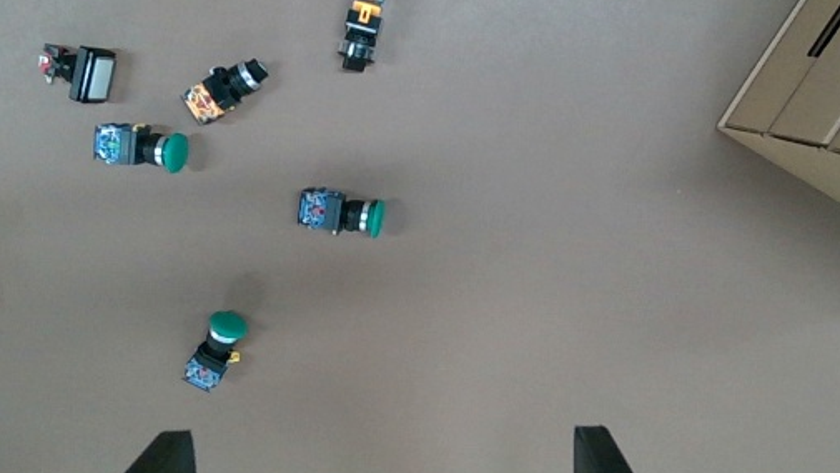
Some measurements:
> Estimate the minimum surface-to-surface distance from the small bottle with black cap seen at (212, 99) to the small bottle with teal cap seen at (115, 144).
About 2.3 cm.
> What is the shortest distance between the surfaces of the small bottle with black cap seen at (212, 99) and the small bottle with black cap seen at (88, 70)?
About 7.1 cm.
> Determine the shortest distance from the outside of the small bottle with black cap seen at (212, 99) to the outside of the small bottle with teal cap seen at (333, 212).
About 9.7 cm.
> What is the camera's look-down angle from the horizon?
About 75 deg.
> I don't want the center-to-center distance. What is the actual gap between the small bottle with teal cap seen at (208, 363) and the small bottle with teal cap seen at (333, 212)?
About 12.1 cm.
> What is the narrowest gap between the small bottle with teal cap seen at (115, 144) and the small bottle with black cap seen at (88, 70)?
About 2.0 cm.
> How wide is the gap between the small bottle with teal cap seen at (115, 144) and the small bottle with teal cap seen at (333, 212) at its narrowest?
About 11.2 cm.
